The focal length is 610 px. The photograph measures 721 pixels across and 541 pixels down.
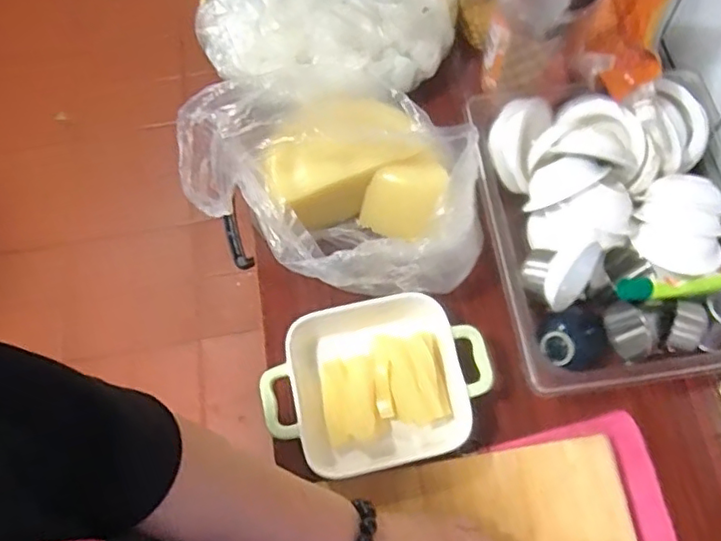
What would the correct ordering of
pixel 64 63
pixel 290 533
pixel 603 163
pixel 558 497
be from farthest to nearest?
pixel 64 63 > pixel 603 163 > pixel 558 497 > pixel 290 533

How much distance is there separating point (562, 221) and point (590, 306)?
0.289 ft

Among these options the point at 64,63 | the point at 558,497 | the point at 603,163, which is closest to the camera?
the point at 558,497

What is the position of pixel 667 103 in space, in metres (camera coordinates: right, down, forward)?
(0.290, -0.158, 0.555)

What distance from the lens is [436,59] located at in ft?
2.124

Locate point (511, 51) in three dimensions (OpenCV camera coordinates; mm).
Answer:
(149, -216, 592)

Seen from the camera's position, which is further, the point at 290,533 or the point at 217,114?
the point at 217,114

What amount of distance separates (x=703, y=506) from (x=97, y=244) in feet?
4.022

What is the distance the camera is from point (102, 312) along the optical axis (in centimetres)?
131.2

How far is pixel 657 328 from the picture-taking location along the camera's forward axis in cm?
53.6

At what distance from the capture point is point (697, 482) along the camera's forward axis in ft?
1.754

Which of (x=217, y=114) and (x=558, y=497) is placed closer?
(x=558, y=497)

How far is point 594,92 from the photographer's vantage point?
0.607 metres

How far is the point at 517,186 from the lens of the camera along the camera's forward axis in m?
0.610

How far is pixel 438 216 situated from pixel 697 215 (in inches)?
9.92

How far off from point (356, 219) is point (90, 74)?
1369mm

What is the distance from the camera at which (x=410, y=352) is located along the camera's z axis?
0.544 meters

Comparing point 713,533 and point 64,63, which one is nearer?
point 713,533

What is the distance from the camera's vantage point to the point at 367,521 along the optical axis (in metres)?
0.423

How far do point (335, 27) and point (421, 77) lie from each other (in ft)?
0.339

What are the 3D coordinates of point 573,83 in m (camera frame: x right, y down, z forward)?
(0.226, -0.198, 0.630)

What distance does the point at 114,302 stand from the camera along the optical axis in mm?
1331

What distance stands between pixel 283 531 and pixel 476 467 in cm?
19.2
